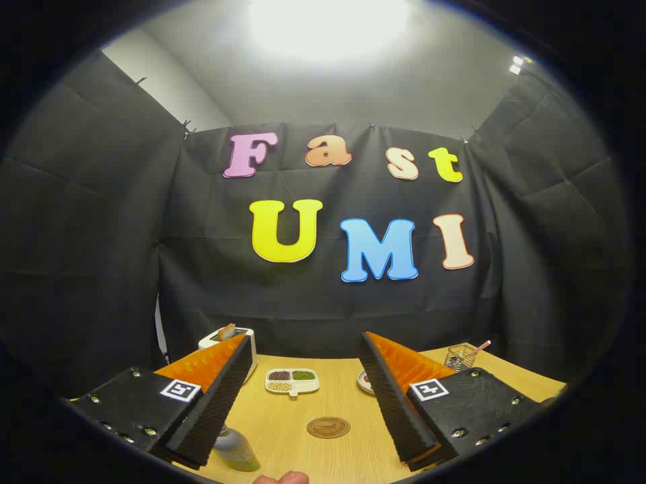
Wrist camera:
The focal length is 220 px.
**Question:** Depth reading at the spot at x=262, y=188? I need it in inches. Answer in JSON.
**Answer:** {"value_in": 34.9}

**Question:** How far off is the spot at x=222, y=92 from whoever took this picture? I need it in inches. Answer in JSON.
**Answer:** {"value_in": 50.4}

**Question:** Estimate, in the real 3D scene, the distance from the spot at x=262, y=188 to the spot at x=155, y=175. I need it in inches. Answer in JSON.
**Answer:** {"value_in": 22.0}

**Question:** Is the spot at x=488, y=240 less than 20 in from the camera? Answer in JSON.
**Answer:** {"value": false}

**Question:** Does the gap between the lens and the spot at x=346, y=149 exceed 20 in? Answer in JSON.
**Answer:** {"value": true}

